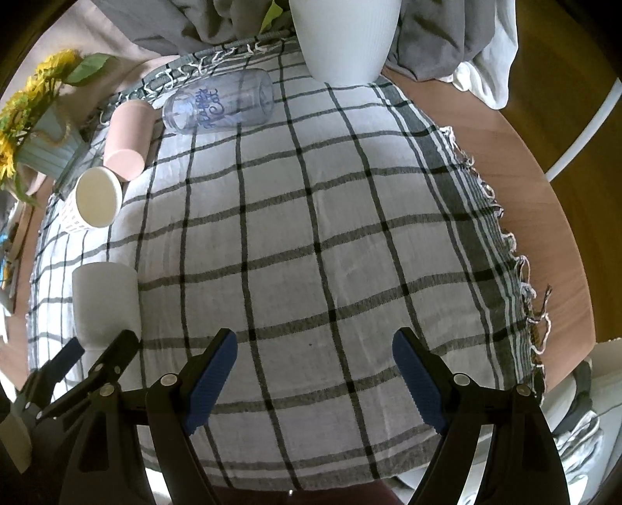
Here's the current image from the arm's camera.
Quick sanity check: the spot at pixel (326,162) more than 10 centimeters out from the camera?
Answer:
Yes.
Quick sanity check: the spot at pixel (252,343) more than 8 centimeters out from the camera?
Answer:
Yes.
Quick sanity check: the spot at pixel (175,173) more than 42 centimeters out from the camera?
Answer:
No.
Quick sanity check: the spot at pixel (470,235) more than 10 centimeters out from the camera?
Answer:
Yes.
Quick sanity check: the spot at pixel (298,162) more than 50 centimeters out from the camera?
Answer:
No.
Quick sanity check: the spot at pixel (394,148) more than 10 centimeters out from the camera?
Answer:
Yes.
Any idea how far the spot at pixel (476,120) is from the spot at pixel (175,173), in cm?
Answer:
40.7 centimeters.
